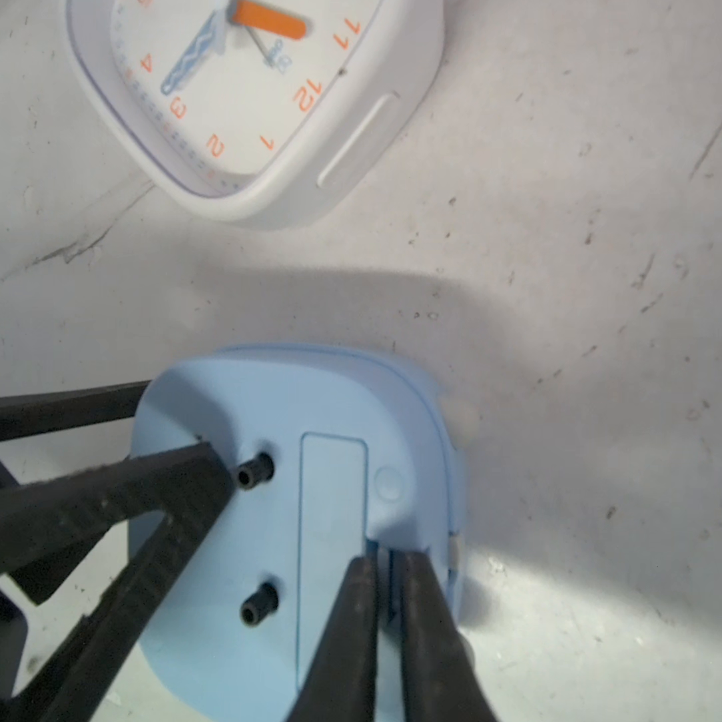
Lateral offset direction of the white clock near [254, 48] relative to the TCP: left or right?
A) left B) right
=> A
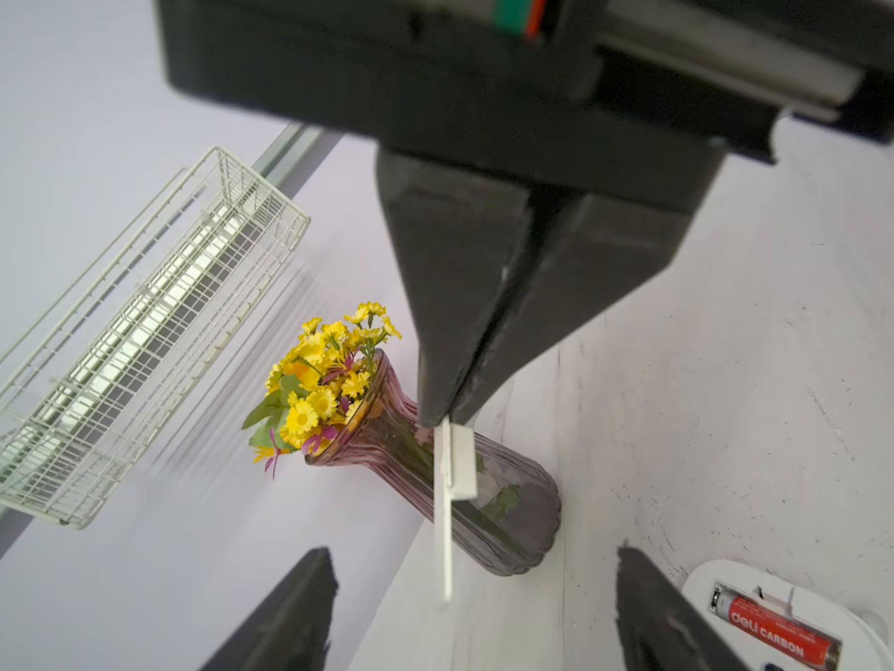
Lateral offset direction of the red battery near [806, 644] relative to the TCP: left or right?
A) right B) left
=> A
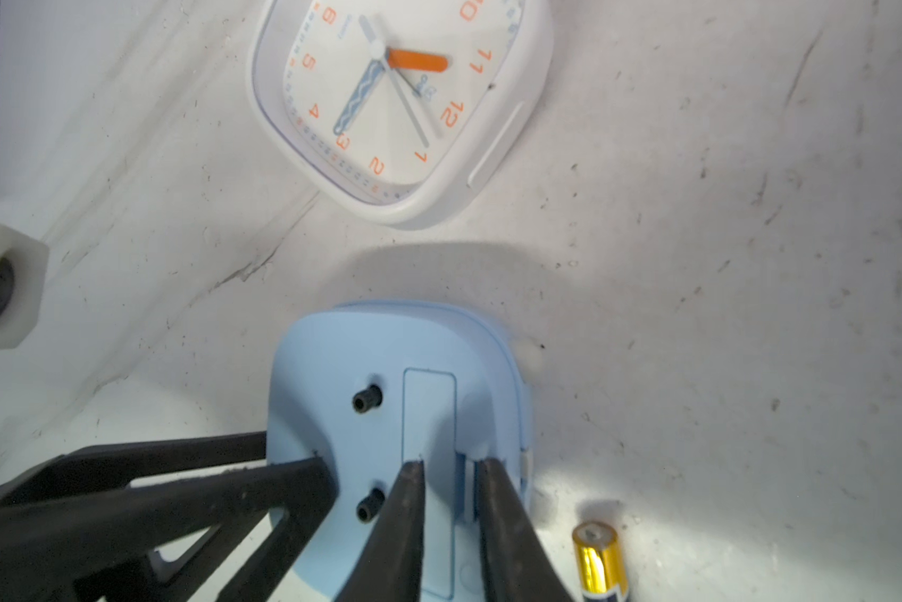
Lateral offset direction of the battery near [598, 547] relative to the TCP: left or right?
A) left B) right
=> B
